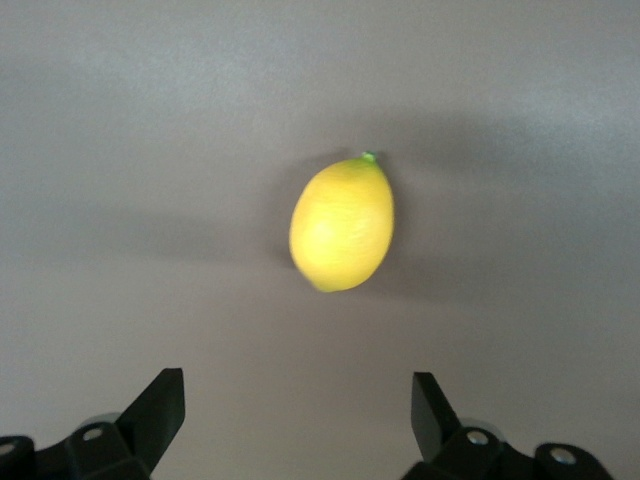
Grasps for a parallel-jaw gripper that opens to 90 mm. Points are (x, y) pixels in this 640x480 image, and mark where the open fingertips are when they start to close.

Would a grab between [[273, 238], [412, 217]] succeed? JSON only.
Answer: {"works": true}

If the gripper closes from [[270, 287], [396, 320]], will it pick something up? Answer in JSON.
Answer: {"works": false, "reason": "misses"}

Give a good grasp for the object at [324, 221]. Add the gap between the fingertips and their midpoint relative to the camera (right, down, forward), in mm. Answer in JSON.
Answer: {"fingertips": [[275, 224], [409, 223]], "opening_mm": 82, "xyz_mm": [12, -12, 239]}

